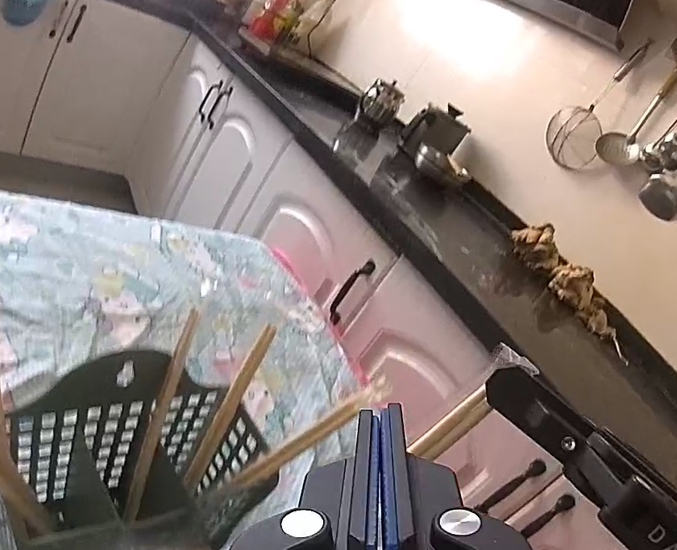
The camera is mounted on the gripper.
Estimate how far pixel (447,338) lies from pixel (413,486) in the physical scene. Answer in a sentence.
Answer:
Pixel (413,486) and pixel (447,338) are 593 mm apart.
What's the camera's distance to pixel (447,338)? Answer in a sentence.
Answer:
Pixel (447,338) sits 667 mm from the camera.
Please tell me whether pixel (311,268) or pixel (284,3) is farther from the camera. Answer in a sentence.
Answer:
Of pixel (311,268) and pixel (284,3), the more distant from the viewpoint is pixel (284,3).
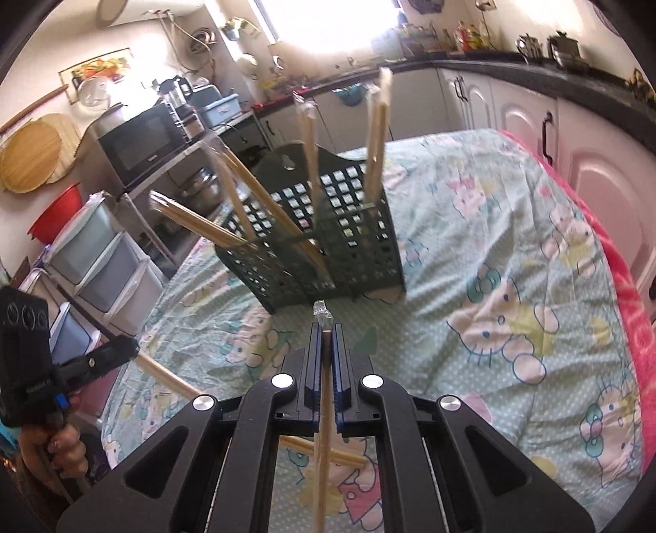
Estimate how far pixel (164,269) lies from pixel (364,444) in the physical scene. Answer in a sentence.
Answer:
Pixel (364,444) and pixel (164,269) are 1095 mm apart.
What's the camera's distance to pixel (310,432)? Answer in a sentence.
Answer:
Pixel (310,432) sits 66 mm from the camera.
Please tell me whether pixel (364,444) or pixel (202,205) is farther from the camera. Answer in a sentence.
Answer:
Of pixel (364,444) and pixel (202,205), the more distant from the viewpoint is pixel (202,205).
